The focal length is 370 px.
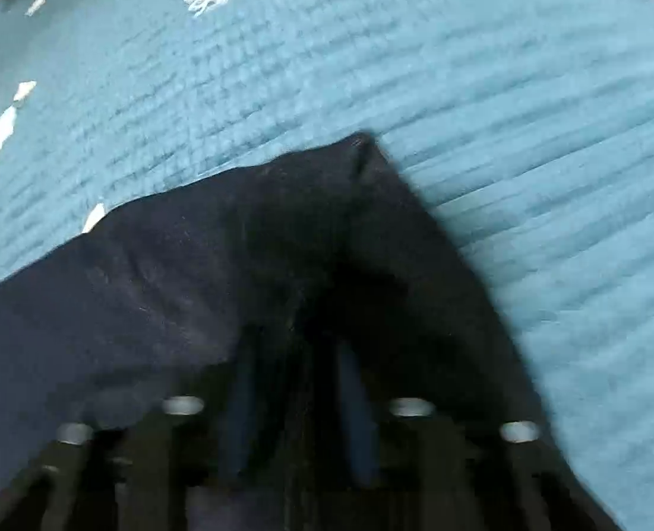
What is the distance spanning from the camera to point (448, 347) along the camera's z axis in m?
0.124

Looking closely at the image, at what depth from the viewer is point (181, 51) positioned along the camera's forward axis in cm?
19.4

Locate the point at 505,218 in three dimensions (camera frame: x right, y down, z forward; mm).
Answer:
(70, -18, 131)

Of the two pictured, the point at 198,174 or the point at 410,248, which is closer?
the point at 410,248

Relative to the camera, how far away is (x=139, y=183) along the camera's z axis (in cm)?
17.8

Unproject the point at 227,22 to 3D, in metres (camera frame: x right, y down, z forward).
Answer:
(-0.060, -0.153, 0.190)

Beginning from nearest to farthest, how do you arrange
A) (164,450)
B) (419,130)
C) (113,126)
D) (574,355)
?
(164,450) < (574,355) < (419,130) < (113,126)

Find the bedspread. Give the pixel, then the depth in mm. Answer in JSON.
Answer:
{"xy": [471, 69], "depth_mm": 147}

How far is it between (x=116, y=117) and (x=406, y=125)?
0.587 feet

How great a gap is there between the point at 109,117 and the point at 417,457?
0.247m

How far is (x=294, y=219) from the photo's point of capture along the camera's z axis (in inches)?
5.58

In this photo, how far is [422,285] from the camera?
0.130m

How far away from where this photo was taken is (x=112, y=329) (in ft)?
0.525

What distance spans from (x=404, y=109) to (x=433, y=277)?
76mm

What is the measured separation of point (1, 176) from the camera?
0.740 feet

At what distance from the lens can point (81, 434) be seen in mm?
65

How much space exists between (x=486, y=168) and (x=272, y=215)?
0.089m

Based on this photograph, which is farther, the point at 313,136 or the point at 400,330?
the point at 313,136
